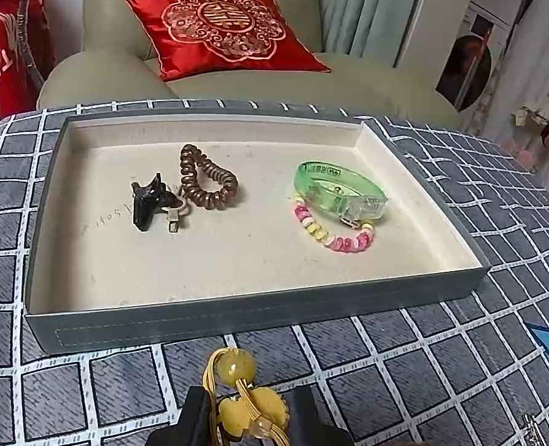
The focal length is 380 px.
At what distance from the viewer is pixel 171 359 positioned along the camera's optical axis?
17.6 centimetres

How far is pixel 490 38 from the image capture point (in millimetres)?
1686

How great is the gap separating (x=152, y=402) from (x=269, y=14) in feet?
3.37

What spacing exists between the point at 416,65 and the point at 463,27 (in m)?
0.66

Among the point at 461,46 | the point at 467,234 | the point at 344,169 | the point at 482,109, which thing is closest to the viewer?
the point at 467,234

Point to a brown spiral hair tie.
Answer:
(207, 179)

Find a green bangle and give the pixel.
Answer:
(339,185)

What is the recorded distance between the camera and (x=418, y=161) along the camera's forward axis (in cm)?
42.9

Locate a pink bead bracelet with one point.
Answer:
[336,241]

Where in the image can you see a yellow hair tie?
(247,415)

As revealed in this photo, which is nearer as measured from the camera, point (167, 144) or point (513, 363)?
point (513, 363)

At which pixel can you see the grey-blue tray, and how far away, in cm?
(247, 320), 19.0 cm

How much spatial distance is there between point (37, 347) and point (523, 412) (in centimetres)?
30.5

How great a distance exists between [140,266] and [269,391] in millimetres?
130

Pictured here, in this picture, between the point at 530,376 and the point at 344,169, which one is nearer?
the point at 530,376

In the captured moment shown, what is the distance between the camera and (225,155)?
329mm

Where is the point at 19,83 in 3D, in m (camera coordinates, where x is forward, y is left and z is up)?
(0.600, 0.492, 0.309)

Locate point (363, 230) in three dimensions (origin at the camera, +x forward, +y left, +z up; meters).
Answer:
(0.277, -0.066, -0.004)

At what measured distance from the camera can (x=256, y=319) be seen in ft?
0.63

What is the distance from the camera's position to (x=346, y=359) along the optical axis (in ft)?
0.65

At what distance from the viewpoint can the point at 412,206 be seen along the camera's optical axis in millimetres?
323

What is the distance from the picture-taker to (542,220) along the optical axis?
428 mm
